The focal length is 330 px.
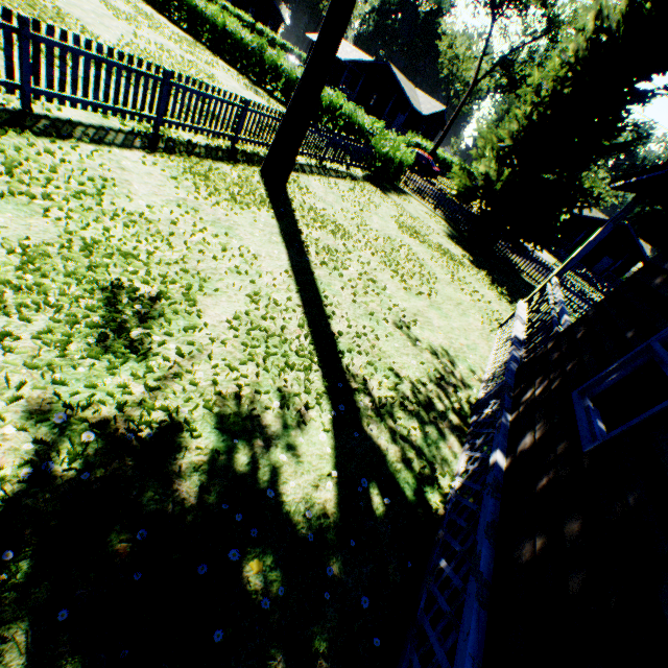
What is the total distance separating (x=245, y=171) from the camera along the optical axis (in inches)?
363

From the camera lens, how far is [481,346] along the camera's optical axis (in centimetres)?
860

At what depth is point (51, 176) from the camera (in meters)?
4.88

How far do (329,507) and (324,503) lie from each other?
67 mm

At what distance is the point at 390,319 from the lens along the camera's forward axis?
23.4 ft

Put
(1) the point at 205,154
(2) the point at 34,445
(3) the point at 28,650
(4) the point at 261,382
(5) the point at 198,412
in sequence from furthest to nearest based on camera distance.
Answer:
(1) the point at 205,154 → (4) the point at 261,382 → (5) the point at 198,412 → (2) the point at 34,445 → (3) the point at 28,650

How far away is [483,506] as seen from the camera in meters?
3.06

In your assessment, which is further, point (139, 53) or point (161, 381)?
point (139, 53)

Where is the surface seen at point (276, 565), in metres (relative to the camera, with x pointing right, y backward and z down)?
(-0.49, -2.81, 1.95)

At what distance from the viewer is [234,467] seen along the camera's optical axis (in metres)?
3.23

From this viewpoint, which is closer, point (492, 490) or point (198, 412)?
point (492, 490)

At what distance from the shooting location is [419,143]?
34656mm

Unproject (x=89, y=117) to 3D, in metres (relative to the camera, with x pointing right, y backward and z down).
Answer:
(-5.09, -6.94, -4.50)

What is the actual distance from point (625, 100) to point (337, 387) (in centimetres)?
1818

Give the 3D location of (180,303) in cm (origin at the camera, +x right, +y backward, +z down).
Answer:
(-203, -441, -41)

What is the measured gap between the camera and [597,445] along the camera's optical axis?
8.45 feet

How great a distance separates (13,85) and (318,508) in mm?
8265

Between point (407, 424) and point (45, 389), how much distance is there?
4.23 metres

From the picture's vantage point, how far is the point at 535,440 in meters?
3.39

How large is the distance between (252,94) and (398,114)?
34648 millimetres

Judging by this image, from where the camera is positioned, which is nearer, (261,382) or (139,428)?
(139,428)

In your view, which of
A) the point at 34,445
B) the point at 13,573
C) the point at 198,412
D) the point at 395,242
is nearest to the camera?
the point at 13,573

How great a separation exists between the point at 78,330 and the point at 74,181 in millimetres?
3120
